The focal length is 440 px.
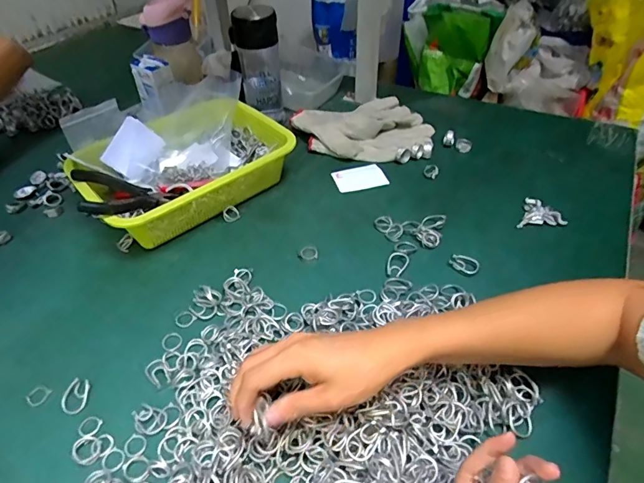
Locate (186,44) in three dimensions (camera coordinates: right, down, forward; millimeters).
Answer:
(-227, -330, 742)

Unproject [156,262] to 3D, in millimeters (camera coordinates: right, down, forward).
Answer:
(-202, 25, 540)

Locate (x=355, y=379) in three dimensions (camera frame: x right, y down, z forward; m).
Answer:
(0.024, 0.099, 0.317)

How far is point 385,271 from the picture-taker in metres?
0.521

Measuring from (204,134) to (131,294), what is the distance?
0.277 m

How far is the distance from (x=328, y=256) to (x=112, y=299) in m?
0.250

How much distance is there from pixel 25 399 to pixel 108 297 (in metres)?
0.123

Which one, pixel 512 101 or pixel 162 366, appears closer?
pixel 162 366

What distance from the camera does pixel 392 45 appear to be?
202.3cm

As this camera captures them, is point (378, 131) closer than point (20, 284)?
No

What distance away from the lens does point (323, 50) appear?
2.260 meters

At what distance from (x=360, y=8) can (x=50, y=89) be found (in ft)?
2.008

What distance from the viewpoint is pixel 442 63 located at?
1687mm

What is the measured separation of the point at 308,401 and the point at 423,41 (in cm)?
173.9

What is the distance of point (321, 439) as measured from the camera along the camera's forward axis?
36.5 cm

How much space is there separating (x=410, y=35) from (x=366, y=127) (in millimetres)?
1293

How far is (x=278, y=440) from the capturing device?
36.4 cm

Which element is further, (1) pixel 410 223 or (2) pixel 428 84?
(2) pixel 428 84

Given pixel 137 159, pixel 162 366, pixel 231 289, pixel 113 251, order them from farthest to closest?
1. pixel 137 159
2. pixel 113 251
3. pixel 231 289
4. pixel 162 366

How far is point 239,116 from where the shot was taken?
68.2 cm

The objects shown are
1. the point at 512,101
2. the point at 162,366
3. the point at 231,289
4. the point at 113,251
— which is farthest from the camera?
the point at 512,101

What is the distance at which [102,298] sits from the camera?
496 millimetres

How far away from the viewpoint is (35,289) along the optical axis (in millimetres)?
506
